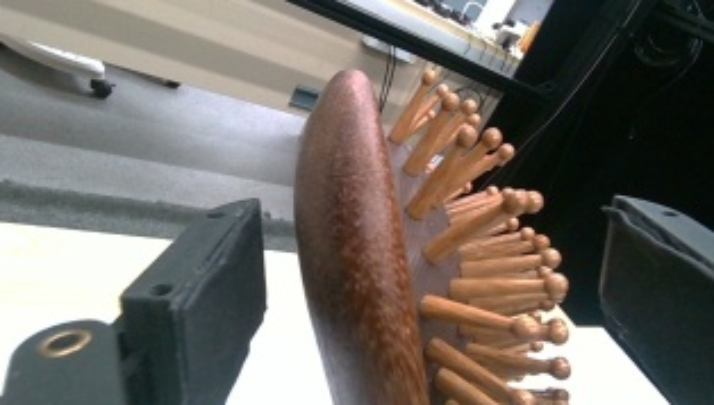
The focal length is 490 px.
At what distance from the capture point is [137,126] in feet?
5.241

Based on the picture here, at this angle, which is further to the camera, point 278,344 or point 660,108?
point 660,108

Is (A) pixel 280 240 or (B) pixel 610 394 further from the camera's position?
(A) pixel 280 240

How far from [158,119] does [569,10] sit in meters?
1.313

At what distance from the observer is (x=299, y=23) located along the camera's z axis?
1256 millimetres

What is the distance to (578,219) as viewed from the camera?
1.443 metres

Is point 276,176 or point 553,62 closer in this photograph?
point 553,62

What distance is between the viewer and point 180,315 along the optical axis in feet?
0.214

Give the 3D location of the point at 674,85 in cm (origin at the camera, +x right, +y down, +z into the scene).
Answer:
(84.0, -31.0, 124.8)

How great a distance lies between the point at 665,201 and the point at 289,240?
3.405 feet

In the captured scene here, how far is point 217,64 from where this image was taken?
1270mm

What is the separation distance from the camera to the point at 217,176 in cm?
157.7

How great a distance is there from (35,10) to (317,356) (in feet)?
3.672

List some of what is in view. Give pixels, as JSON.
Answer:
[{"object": "wooden hairbrush", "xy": [380, 303]}]

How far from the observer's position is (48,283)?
0.283m

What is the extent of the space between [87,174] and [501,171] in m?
1.116

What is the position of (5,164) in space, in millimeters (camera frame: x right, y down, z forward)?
(-836, -90, 1212)

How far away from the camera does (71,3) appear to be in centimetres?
108.0
